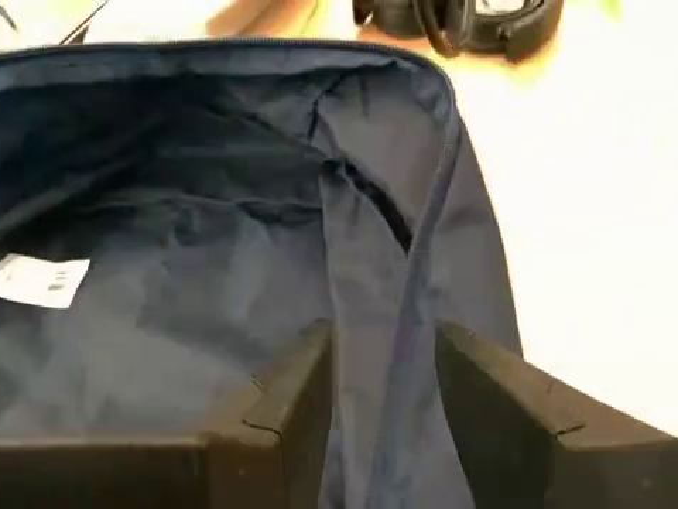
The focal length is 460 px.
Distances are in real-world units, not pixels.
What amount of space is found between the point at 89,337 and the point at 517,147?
10.28 inches

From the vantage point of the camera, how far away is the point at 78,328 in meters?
0.244

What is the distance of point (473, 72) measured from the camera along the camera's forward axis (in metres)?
0.324

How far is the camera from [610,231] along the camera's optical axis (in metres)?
0.220

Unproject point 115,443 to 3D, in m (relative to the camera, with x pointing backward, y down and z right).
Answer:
(-0.034, 0.014, -0.017)

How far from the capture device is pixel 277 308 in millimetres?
226

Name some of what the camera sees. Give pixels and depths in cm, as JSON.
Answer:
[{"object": "inner tag", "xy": [33, 280], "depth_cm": 26.9}]

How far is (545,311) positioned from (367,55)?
0.138 m

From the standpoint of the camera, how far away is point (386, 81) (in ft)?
0.679

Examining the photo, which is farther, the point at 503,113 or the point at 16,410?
the point at 503,113

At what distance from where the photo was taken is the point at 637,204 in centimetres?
22.6

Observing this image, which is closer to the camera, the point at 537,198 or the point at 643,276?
the point at 643,276

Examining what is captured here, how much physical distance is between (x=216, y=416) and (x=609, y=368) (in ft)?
0.576

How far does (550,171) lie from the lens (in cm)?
25.2

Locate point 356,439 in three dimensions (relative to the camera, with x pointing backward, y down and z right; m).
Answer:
(-0.171, 0.070, 0.007)

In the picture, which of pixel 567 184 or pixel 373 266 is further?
pixel 567 184

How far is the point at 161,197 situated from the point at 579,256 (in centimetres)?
24.1

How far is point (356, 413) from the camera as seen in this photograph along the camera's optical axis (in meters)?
0.178
